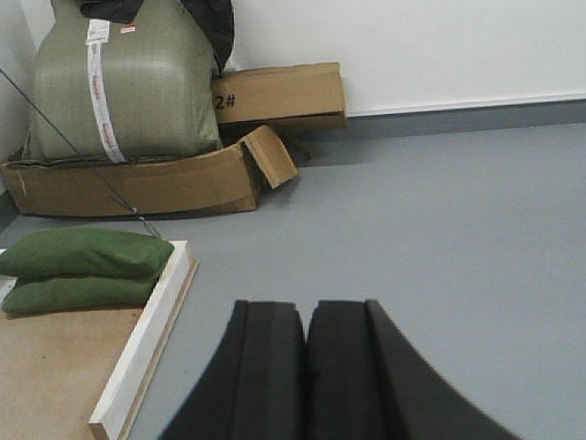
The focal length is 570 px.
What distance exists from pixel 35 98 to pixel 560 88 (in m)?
1.923

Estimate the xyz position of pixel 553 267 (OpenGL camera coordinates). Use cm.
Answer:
(70.3, -12.9, -154.5)

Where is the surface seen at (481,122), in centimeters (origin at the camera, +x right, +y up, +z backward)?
(77.8, 40.1, -232.6)

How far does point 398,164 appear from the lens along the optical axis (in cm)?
219.2

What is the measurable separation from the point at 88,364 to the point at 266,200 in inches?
33.96

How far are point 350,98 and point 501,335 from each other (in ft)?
4.201

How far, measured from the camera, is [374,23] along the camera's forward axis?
7.129 feet

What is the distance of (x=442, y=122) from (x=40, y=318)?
1647 millimetres

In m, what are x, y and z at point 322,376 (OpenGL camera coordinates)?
(0.006, -0.030, -0.112)

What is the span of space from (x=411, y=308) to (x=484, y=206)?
556 millimetres

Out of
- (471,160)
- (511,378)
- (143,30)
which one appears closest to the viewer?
(511,378)

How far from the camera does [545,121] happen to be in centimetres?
229.3

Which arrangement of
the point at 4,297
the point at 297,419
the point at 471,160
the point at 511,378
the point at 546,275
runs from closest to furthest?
1. the point at 297,419
2. the point at 511,378
3. the point at 546,275
4. the point at 4,297
5. the point at 471,160

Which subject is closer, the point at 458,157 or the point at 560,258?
the point at 560,258

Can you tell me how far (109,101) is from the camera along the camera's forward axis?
1.821 meters

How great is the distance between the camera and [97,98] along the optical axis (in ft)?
5.986

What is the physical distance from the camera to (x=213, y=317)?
154.6cm

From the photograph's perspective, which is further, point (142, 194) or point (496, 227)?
point (142, 194)

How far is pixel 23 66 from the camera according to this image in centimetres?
229.0

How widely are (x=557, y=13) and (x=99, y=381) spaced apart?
196.5 centimetres

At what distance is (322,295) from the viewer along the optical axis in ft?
4.867

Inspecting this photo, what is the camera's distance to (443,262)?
1627 millimetres

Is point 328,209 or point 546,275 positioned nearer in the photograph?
point 546,275
